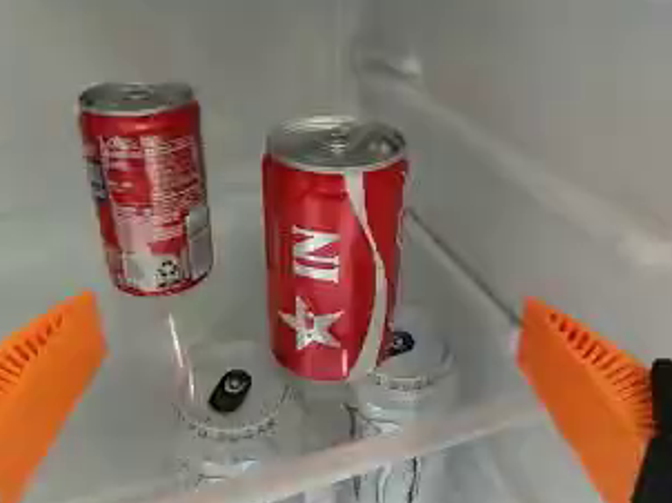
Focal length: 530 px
(1) Which way should I slide the picture under the crop box to centre the drink, right or left?
Solution: right
(2) Would shoving the drink rightward bring it closer to the middle of the picture?
Solution: yes
